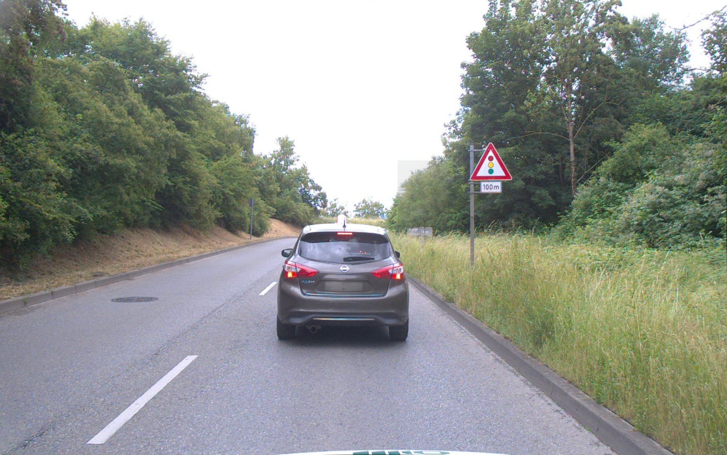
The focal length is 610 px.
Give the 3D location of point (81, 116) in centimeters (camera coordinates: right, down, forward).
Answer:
(-742, -263, 1577)

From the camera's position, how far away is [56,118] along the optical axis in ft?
47.7

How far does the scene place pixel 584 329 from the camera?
20.0 feet

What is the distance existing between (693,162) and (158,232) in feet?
70.6

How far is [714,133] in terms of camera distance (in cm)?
1673

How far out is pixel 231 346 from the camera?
25.1 ft

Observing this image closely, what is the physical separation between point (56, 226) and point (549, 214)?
86.1 ft

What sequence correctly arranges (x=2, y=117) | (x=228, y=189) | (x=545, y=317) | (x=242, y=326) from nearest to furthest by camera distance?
(x=545, y=317) → (x=242, y=326) → (x=2, y=117) → (x=228, y=189)

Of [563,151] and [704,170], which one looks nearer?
[704,170]

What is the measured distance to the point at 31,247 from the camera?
13401 mm

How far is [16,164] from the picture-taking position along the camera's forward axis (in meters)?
13.2

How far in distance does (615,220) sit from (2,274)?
16.5 meters

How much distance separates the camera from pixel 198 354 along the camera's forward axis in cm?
711

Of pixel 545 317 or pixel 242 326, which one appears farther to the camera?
pixel 242 326

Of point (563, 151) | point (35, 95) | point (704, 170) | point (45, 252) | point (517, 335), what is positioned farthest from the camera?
point (563, 151)

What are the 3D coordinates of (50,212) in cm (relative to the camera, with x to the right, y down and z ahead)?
(-666, -23, 1278)

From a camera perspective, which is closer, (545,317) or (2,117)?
(545,317)

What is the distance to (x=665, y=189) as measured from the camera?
55.6 ft

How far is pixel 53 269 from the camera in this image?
578 inches

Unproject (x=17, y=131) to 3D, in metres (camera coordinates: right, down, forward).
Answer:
(-7.90, -1.98, 13.74)

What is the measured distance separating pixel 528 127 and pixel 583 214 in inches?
567

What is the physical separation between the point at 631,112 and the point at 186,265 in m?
26.0

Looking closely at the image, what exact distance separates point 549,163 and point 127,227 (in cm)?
2055
